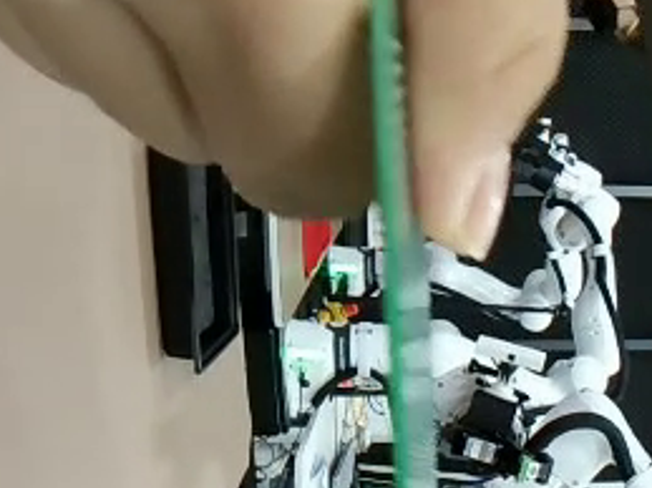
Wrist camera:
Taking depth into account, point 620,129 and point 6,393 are 4543 mm apart.
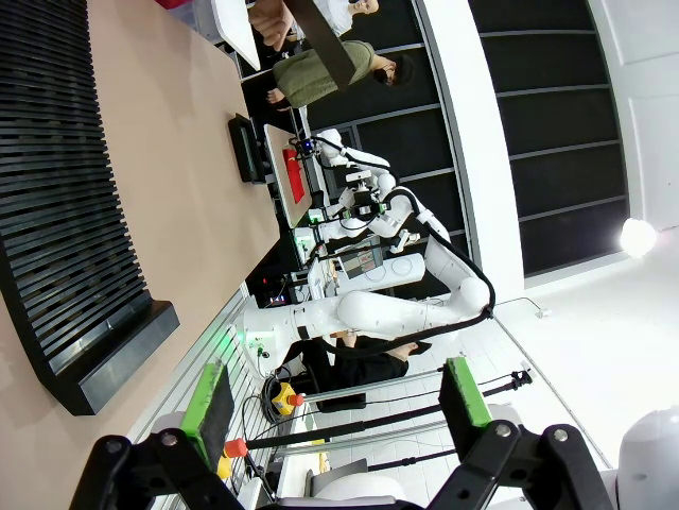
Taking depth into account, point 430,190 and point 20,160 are 5078 mm apart.
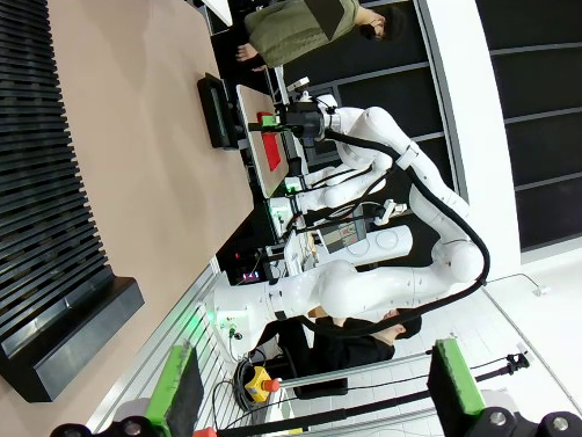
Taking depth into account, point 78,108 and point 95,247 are 171 mm apart.
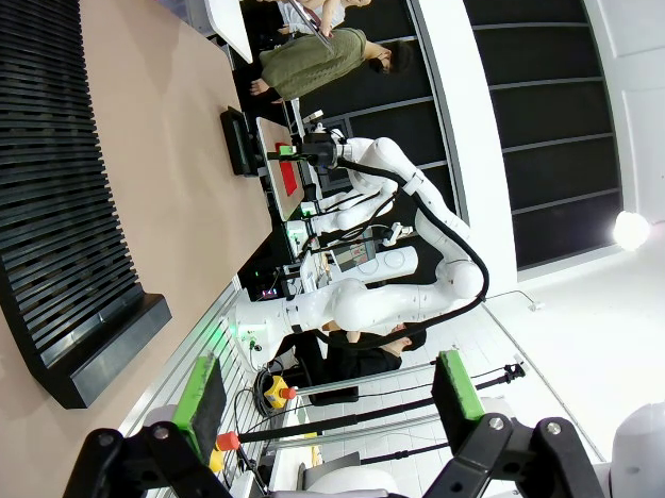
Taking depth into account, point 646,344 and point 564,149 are 2989 mm apart.
